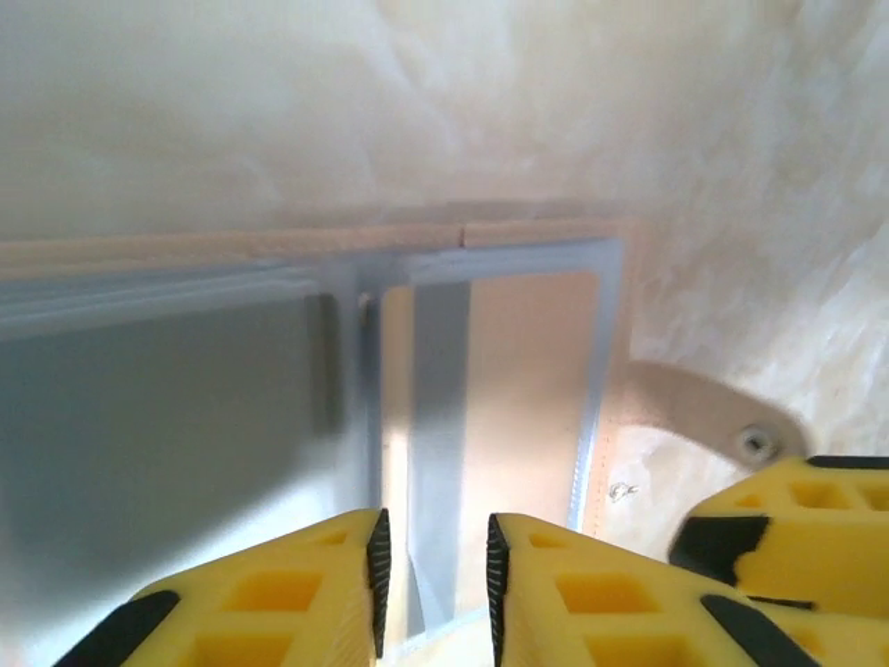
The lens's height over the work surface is 0.10 m.
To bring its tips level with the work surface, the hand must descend 0.03 m.
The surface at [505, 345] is 0.00 m above the work surface.
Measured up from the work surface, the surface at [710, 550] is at 0.05 m.
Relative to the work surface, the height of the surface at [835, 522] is 0.07 m.
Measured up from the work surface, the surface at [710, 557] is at 0.05 m.
